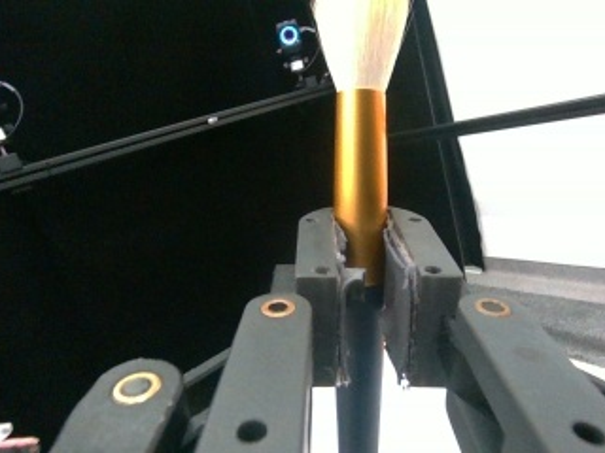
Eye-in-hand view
I need to know if the surface at (180,74) is closer than 90 centimetres to the camera. Answer yes or no.
Answer: No
Could you estimate how far the surface at (34,357) is from the camera in centimeters? Leave out the unit.
Answer: 107.9
Relative to the surface at (4,234), how far back does the surface at (513,31) sit in centimeters? Leave out the unit.
Answer: 25.1
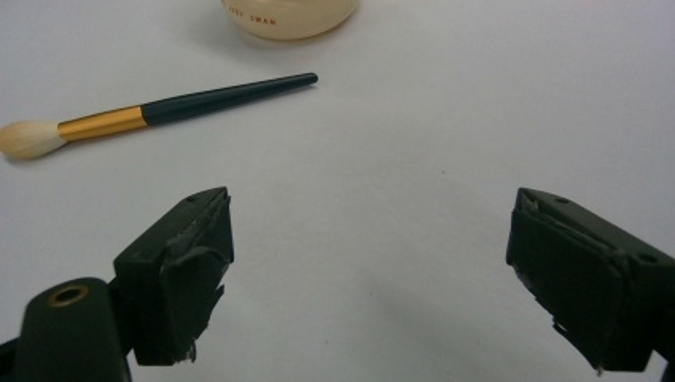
I need to know if the surface at (18,252) is closer than 10 centimetres to the camera. Answer yes or no.
Answer: No
Could you estimate how far the surface at (85,225) is from the camera in centimeters? Leave out the unit.
Answer: 17.4
